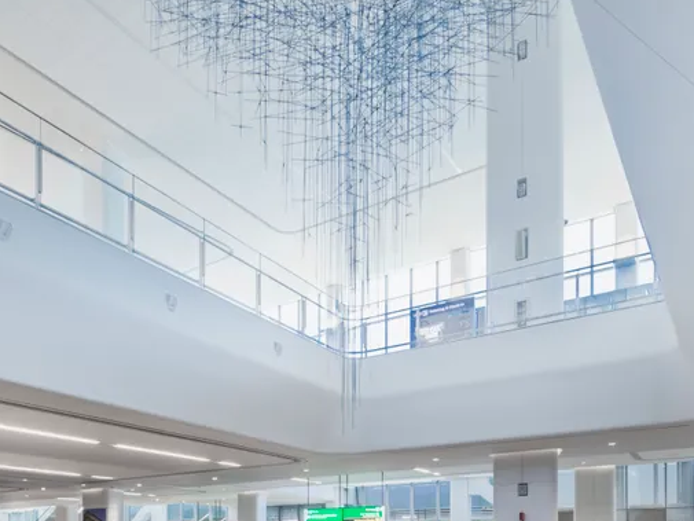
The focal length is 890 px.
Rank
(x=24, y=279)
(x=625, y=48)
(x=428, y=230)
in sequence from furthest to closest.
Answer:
1. (x=428, y=230)
2. (x=24, y=279)
3. (x=625, y=48)

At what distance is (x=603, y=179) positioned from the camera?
24.1 meters

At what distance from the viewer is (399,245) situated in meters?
27.4

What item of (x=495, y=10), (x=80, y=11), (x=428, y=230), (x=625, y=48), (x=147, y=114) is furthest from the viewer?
(x=428, y=230)

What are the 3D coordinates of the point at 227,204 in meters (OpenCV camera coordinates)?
(-3.12, -1.44, 22.90)

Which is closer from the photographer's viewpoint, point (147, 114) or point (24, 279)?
point (24, 279)

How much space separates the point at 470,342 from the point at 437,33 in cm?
1063

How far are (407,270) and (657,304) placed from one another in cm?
1460

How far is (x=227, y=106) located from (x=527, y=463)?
1044 cm

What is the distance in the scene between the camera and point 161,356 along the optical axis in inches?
557

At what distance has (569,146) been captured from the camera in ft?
73.8

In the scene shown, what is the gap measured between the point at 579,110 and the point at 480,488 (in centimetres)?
2102

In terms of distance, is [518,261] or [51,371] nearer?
[51,371]

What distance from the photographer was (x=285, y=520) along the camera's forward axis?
150ft

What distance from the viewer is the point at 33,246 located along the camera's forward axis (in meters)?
11.7

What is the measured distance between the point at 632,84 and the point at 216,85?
12.3 meters

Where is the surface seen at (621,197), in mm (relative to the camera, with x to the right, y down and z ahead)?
(7319, -1668, 25189)

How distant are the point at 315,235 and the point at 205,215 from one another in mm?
2975

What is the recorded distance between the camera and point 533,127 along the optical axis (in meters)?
19.2

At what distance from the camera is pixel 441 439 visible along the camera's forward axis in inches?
726

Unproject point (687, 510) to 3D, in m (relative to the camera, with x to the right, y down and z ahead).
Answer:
(10.28, 7.66, 28.20)

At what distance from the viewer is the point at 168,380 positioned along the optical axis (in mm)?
14344

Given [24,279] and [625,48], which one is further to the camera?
[24,279]
